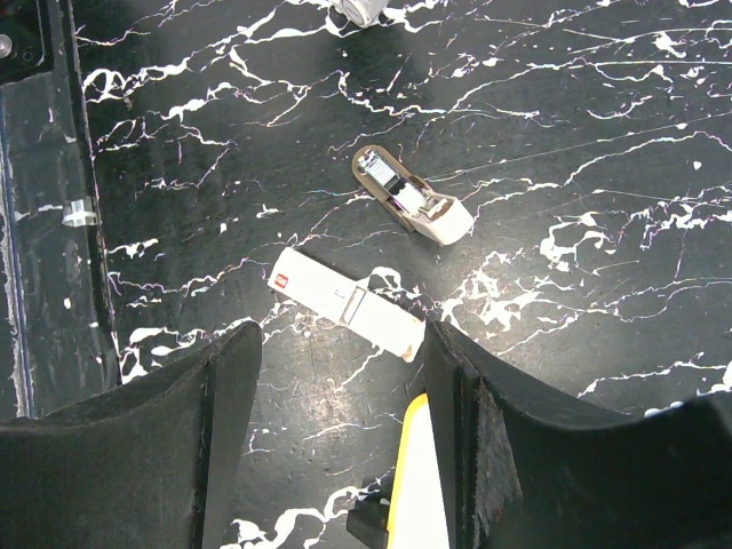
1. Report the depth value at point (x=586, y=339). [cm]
~28.3 cm
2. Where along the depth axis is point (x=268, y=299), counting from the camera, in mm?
~316 mm
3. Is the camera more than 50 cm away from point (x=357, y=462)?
no
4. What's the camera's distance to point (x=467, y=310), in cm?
~29.5 cm
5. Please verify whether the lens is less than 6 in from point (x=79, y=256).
no
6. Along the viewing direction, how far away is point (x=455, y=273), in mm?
~297 mm
